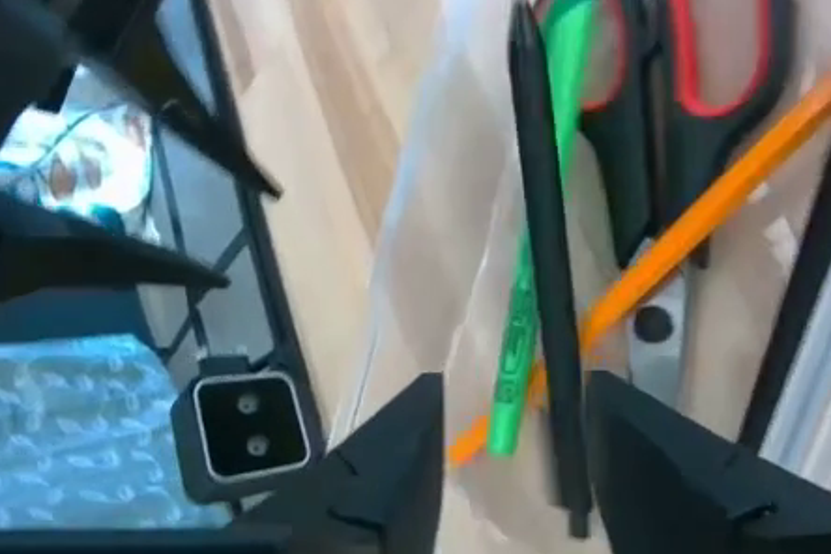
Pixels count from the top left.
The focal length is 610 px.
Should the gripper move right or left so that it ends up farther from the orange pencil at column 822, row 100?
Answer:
left
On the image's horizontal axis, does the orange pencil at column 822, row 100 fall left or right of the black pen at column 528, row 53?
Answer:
right
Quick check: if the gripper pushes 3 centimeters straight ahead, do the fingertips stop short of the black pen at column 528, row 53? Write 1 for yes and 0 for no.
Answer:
1
